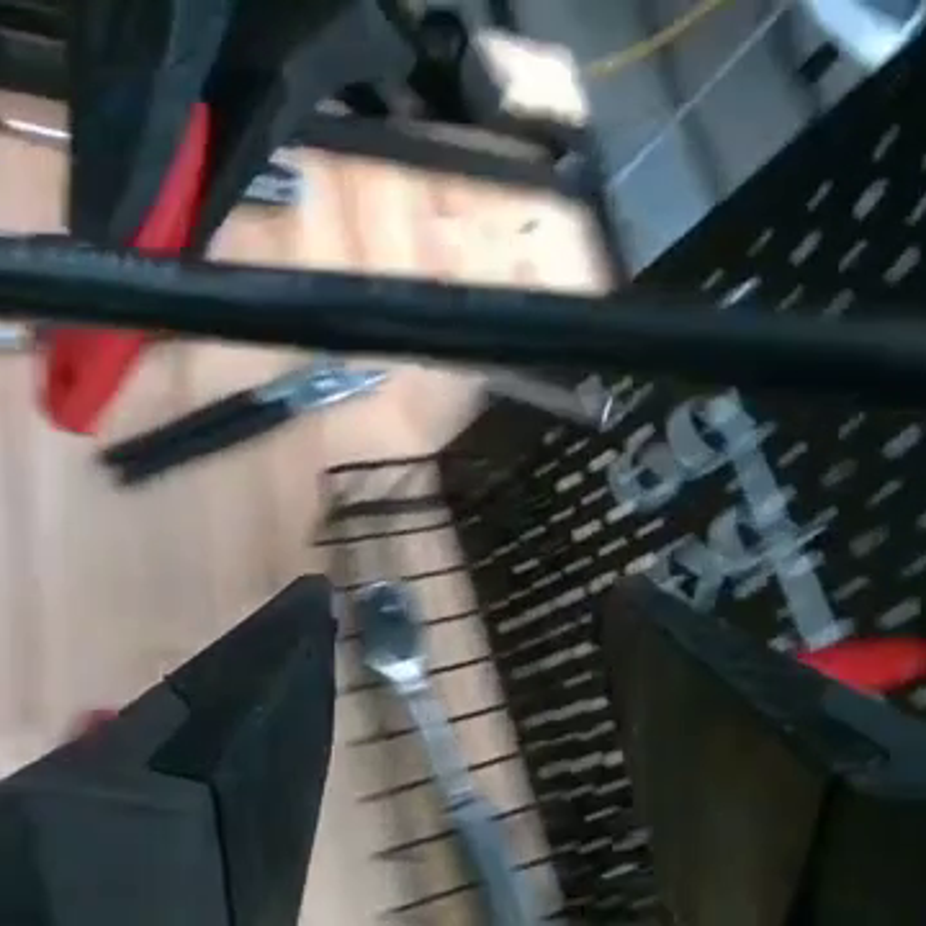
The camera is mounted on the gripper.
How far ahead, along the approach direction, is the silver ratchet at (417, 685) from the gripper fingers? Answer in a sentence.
In the gripper's forward direction, the gap from the tips to the silver ratchet at (417, 685) measures 273 mm.

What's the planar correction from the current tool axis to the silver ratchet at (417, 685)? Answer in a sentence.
Aligning the claw with the silver ratchet at (417, 685) in the gripper's frame takes 3 mm to the left and 208 mm down.

